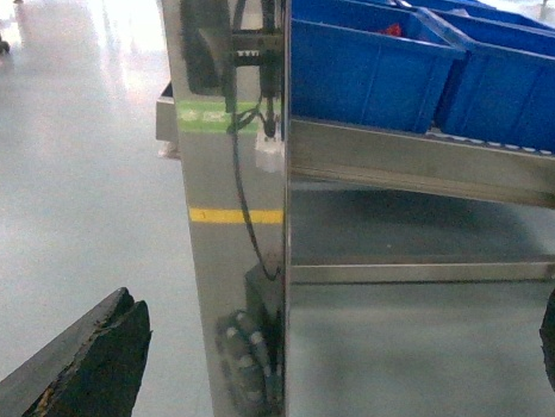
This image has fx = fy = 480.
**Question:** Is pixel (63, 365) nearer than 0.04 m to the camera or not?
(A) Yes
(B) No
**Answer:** (B) No

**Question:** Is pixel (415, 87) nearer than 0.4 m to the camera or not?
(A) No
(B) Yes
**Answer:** (A) No

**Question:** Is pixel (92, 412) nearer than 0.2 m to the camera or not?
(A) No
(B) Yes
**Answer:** (B) Yes

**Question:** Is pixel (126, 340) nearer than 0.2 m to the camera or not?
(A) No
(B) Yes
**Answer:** (B) Yes

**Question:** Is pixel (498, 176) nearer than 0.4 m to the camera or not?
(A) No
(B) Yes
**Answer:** (A) No

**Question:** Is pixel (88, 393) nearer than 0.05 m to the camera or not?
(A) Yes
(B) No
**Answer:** (B) No

